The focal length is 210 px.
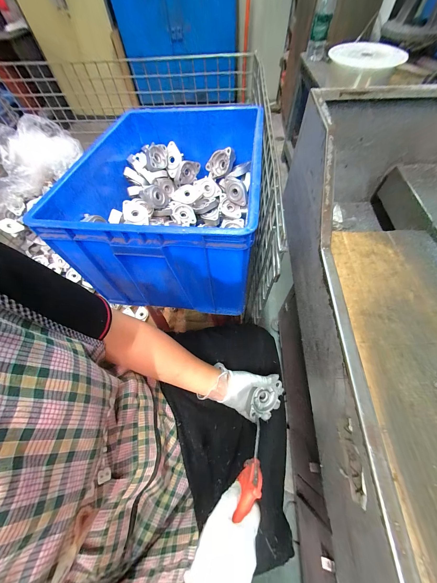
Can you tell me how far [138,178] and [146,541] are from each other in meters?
0.771

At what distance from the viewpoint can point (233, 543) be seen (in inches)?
10.43

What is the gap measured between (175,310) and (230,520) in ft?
2.903

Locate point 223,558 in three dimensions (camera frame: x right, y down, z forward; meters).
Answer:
(0.006, 0.319, 0.252)

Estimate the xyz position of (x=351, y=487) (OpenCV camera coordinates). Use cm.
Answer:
(14.7, 21.7, 23.3)

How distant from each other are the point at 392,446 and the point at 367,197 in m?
0.635

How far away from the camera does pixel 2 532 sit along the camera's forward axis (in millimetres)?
137

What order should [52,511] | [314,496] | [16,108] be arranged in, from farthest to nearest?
[16,108] > [314,496] > [52,511]

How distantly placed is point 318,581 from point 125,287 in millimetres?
916

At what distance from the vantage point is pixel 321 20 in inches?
50.32

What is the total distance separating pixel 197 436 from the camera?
42.6 centimetres

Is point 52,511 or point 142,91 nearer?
point 52,511

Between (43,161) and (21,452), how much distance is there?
1.260 m

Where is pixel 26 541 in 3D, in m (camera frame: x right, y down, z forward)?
(-0.136, 0.177, 0.150)

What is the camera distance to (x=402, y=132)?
470mm

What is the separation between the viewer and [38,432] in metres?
0.169

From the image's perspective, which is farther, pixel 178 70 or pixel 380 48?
pixel 380 48

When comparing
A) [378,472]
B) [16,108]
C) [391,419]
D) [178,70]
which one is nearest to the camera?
[378,472]

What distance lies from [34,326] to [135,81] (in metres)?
1.123

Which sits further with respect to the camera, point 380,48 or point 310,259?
point 380,48

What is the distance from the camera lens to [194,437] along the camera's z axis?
0.420m

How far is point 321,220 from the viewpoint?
13.49 inches

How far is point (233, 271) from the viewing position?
411 mm
